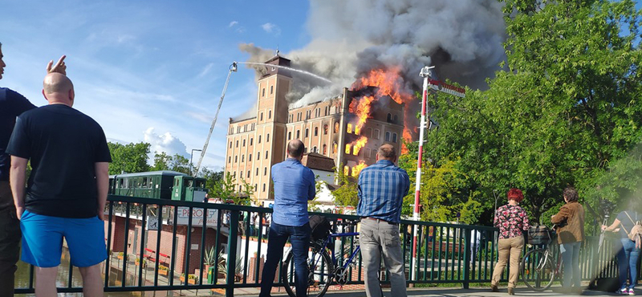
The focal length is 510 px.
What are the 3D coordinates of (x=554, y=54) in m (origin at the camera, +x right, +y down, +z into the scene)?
(8.29, -3.31, 18.06)

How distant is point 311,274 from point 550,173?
16.6 meters

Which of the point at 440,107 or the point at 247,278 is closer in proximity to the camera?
the point at 247,278

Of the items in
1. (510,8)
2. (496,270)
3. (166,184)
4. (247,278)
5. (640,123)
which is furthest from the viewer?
(166,184)

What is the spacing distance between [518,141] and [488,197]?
9.49 metres

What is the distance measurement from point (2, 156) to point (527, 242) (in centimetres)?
791

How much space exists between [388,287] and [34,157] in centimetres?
671

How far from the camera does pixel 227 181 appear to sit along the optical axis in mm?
35281

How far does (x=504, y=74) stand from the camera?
28.8 m

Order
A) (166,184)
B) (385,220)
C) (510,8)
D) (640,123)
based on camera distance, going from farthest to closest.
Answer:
(166,184)
(510,8)
(640,123)
(385,220)

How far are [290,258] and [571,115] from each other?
1759 cm

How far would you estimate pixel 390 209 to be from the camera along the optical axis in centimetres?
568

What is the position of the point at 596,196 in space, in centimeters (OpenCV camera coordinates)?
(962, 167, 1778)

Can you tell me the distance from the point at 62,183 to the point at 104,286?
9.04 ft

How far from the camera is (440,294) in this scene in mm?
8000

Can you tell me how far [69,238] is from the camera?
3508mm

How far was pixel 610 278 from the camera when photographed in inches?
383

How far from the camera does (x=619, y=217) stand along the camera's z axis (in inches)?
380

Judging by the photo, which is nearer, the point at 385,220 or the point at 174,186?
the point at 385,220

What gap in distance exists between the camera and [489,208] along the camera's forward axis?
38438 mm

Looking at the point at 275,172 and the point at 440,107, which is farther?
the point at 440,107

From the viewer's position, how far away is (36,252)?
3.44m

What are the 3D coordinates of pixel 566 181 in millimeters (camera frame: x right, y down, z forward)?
(10197, 1385, 21188)
